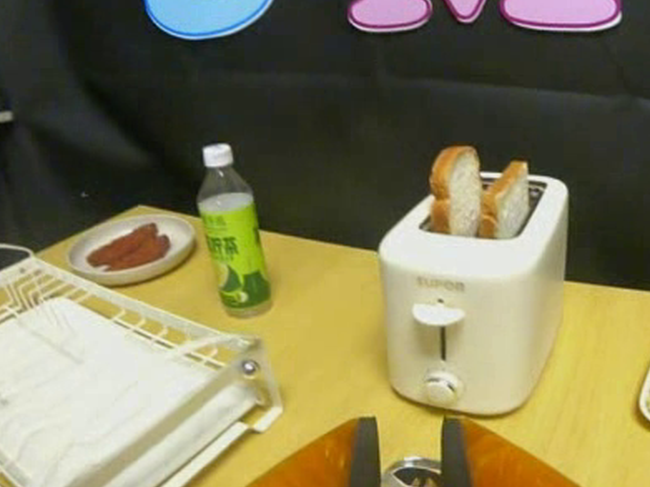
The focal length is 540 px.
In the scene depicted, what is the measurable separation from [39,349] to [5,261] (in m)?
0.69

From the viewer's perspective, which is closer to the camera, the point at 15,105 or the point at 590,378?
the point at 590,378

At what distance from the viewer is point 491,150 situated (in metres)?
0.66

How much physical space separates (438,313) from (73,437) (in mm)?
342

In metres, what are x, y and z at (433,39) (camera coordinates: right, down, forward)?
(0.127, -0.290, 0.620)

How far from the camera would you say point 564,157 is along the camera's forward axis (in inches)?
24.34

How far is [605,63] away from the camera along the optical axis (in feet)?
1.77

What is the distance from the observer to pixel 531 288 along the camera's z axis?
0.36 meters

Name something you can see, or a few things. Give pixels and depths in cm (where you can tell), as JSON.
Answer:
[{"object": "white toaster", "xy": [474, 313], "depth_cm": 35.8}, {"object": "green bottle", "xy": [235, 233], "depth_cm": 55.3}, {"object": "white wire dish rack", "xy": [72, 381]}]

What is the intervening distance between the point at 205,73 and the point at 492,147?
463mm

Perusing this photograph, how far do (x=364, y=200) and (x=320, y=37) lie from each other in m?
0.27

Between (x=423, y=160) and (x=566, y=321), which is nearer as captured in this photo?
(x=566, y=321)

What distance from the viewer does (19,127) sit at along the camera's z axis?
41.20 inches

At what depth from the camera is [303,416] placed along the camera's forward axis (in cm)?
45.0

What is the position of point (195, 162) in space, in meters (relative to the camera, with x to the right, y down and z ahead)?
(-0.224, -0.154, 0.903)

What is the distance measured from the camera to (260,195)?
864mm

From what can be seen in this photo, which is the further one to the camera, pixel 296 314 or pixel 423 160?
pixel 423 160

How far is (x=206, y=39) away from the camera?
773 mm
